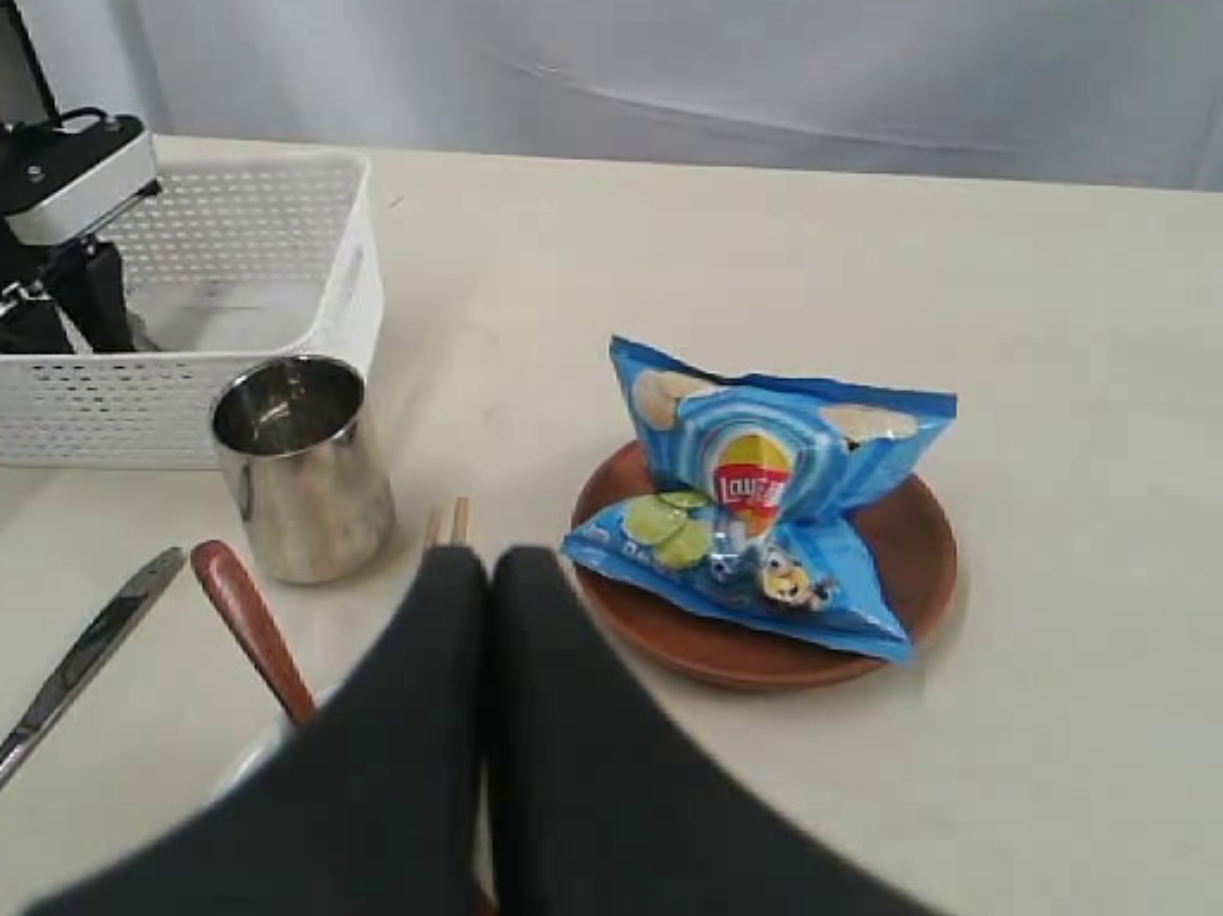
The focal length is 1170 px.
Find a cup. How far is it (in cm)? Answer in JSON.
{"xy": [300, 455], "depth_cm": 45.4}
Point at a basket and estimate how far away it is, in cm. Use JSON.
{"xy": [253, 253], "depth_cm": 70.9}
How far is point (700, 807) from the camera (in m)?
0.07
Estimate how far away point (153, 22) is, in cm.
111.0
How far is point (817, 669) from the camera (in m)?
0.42
